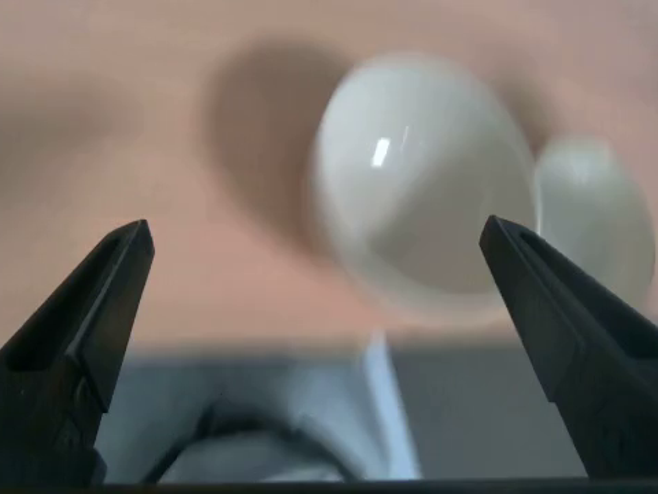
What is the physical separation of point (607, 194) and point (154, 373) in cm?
86.6

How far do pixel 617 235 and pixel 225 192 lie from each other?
35.4cm

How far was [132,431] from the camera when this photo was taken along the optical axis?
88.4cm

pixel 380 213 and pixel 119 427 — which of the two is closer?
pixel 380 213

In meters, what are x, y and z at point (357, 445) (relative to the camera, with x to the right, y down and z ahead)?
(0.069, 0.494, 1.108)

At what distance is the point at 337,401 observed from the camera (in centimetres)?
110.9

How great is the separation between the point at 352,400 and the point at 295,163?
0.926m

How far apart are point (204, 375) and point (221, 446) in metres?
0.270

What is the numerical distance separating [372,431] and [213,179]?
3.319 feet

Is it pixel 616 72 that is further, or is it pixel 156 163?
pixel 616 72

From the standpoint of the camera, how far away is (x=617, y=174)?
1.382ft

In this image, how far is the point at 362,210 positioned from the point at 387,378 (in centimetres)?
94.6

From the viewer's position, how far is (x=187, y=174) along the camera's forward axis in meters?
0.279

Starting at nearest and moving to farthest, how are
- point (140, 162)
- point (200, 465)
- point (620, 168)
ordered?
point (140, 162)
point (620, 168)
point (200, 465)

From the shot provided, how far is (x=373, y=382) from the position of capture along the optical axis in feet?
3.824

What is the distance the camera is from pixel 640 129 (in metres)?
0.511

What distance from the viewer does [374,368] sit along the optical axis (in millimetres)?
1174

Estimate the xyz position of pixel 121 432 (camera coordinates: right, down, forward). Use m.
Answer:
(-0.429, 0.385, 0.875)

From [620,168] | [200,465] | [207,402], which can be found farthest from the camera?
[207,402]

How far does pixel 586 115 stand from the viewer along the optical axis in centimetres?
47.4

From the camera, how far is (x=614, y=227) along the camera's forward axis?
0.424 m

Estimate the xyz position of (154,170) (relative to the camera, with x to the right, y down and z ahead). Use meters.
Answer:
(-0.109, -0.047, 0.268)

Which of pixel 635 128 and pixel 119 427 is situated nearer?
pixel 635 128
